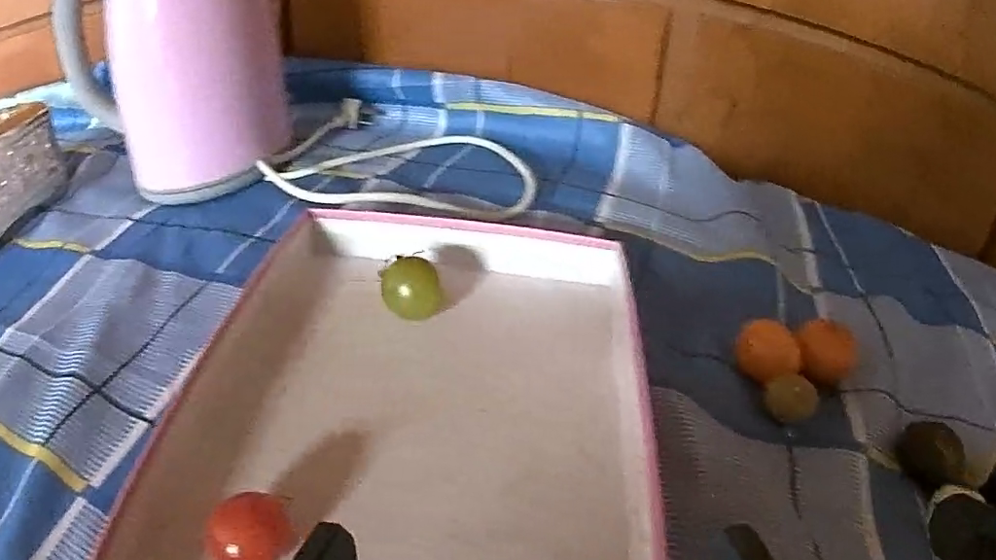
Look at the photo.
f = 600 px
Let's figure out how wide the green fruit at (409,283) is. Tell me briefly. I'd put it at 30 mm.
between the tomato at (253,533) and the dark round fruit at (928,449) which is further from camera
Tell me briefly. I think the dark round fruit.
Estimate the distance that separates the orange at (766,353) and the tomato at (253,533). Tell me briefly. It comes to 257 mm.
